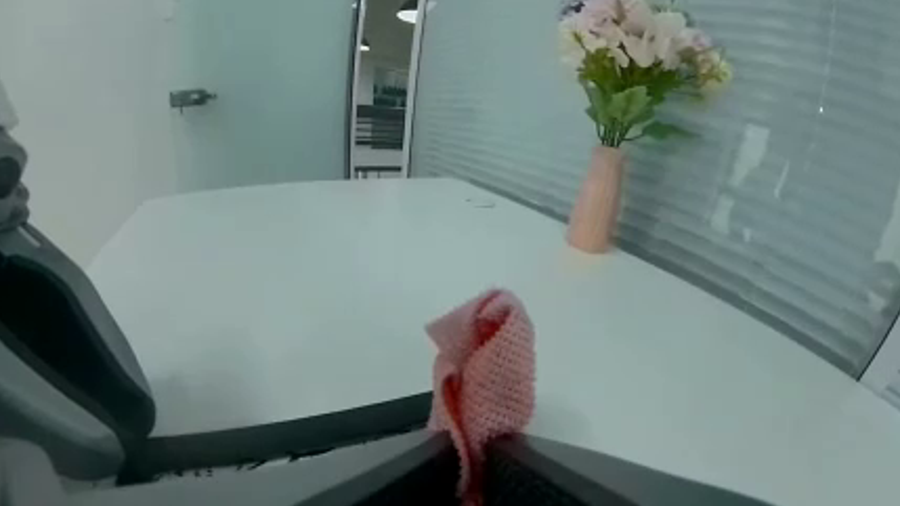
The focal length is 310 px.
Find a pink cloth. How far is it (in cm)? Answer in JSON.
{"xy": [485, 364], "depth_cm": 10.5}
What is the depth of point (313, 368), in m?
0.159
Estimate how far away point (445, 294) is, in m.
0.248
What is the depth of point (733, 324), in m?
0.265
